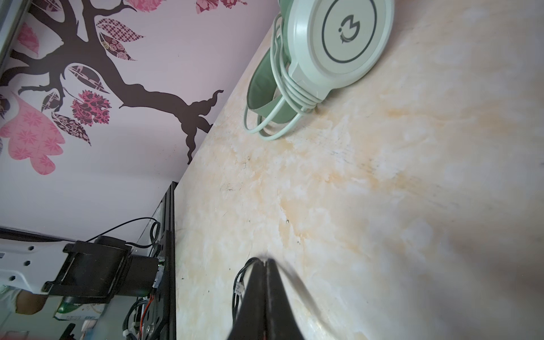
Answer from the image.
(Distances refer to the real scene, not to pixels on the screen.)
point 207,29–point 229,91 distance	0.164 m.
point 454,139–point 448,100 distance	0.030 m.
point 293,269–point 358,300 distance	0.059 m.
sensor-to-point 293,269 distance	0.174 m.
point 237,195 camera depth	0.298 m.
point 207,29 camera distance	0.535 m.
